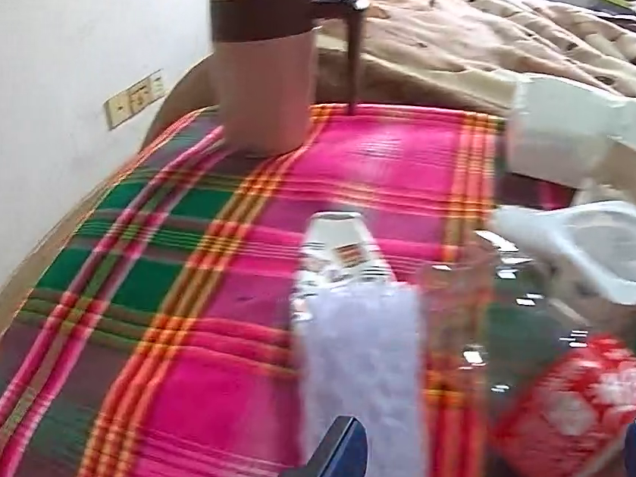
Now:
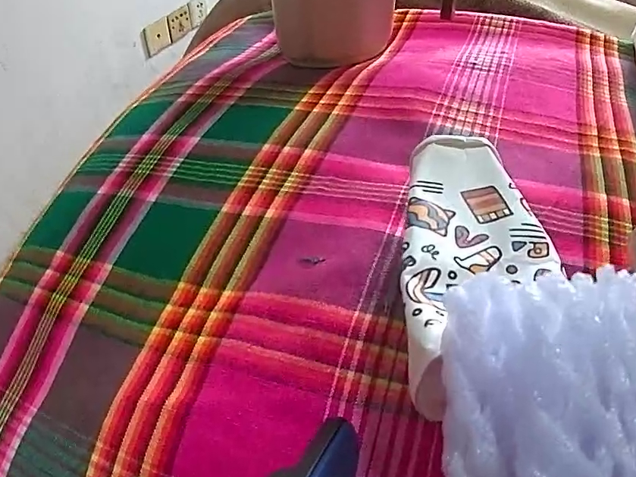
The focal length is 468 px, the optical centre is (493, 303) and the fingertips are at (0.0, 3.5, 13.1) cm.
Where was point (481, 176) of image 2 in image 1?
[350, 237]
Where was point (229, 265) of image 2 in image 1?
[190, 302]
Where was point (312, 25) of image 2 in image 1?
[249, 124]
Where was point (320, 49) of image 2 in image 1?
[255, 143]
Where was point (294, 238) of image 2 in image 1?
[234, 284]
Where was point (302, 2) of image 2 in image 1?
[241, 107]
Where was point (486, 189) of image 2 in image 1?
[352, 245]
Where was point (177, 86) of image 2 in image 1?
[148, 170]
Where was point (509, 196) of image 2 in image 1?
[366, 249]
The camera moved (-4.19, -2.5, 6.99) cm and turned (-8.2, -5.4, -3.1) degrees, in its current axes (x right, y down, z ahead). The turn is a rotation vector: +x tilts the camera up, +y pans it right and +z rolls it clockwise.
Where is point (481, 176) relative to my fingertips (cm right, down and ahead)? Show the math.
Match in image 1: (350, 237)
Lens distortion: too large to triangulate
Estimated depth ≈ 13.9 cm
Right of the camera = (x - centre x) × depth / focal length = (481 - 493) × 13.9 / 468 = -0.4 cm
Down from the camera = (y - centre y) × depth / focal length = (176 - 303) × 13.9 / 468 = -3.8 cm
From the fingertips = (right, down, depth) - fingertips = (-0.4, -3.8, 13.9) - (0.0, 3.5, 13.1) = (-0.4, -7.3, 0.8) cm
Between the fingers? no
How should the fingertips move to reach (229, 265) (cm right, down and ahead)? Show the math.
Match in image 1: (190, 302)
Lens distortion: large, but it has little effect on this depth
Without the rotation = (190, 302) rotated by (8.2, 5.4, 3.1) degrees = (248, 222)
Disparity in y = 222 - 265 = -43 px
Pixels from centre = 222 - 303 = -81 px
Depth = (focal length × move down - pixels from centre × move ahead) / disparity = (468 × (-2.5) - (-81) × 6.99) / (-43) = (-1170 - (-566.19)) / (-43) = -603.81 / (-43) = 14.0 cm
Right of the camera ≈ -9.0 cm
Down from the camera ≈ -1.3 cm
From the fingertips = (right, down, depth) - fingertips = (-9.0, -1.3, 14.0) - (0.0, 3.5, 13.1) = (-9.0, -4.8, 0.9) cm
Between the fingers? no
